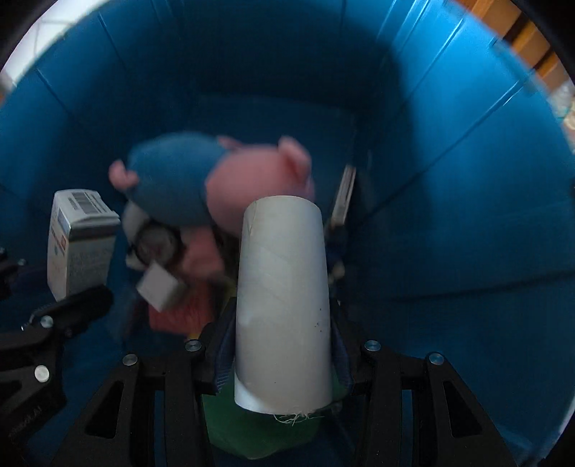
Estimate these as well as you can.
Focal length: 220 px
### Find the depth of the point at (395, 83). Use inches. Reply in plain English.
Measured from the camera, the point at (395, 83) is 8.0 in away.

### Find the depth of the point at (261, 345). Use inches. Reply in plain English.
Measured from the camera, the point at (261, 345) is 3.3 in away.

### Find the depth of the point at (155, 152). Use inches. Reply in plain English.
Measured from the camera, the point at (155, 152) is 5.3 in away.

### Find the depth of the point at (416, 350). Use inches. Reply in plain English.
Measured from the camera, the point at (416, 350) is 5.0 in away.

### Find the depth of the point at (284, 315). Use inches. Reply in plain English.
Measured from the camera, the point at (284, 315) is 3.4 in away.

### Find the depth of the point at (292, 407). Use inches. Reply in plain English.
Measured from the camera, the point at (292, 407) is 2.9 in away.

